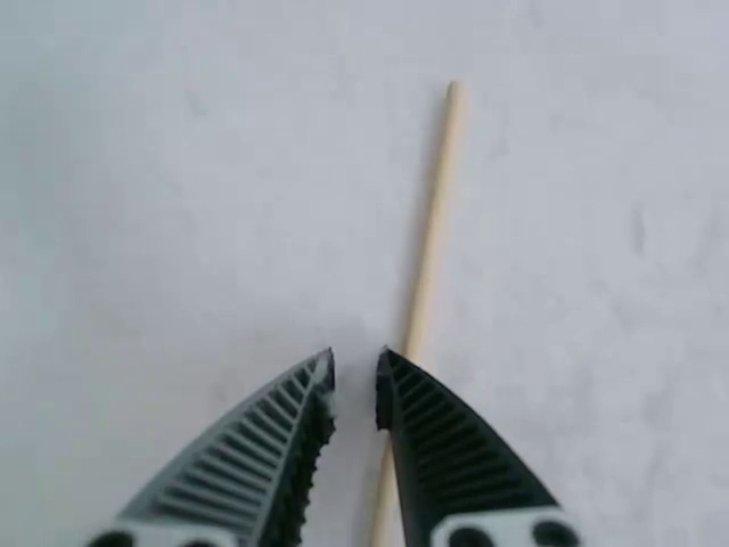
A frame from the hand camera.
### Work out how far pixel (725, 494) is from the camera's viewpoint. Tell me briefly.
Looks like 5.9 inches.

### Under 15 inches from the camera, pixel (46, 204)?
yes

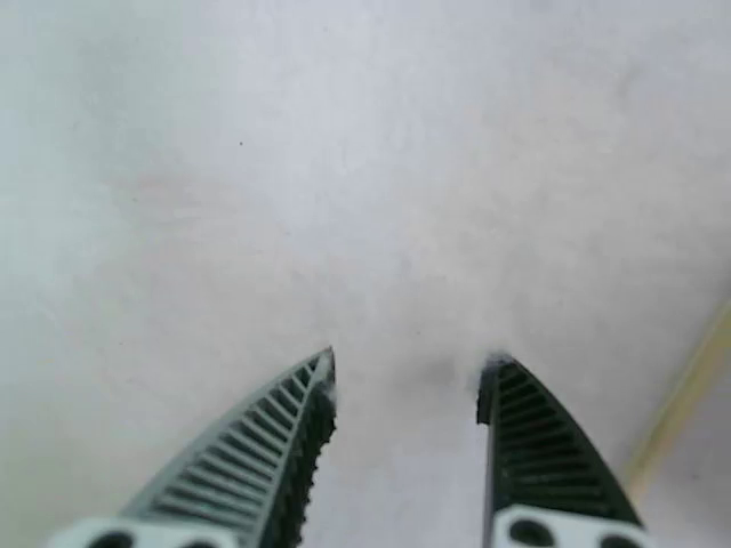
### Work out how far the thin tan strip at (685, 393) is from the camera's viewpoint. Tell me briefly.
Looks like 4.9 inches.

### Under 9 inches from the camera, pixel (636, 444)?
yes

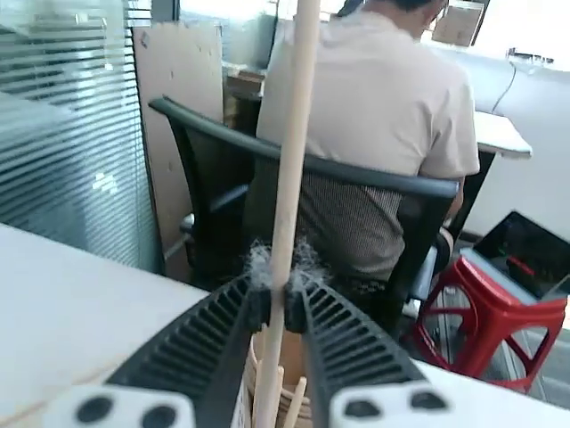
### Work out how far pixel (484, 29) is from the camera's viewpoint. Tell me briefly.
Looks like 57.5 inches.

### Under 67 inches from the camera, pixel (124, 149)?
yes

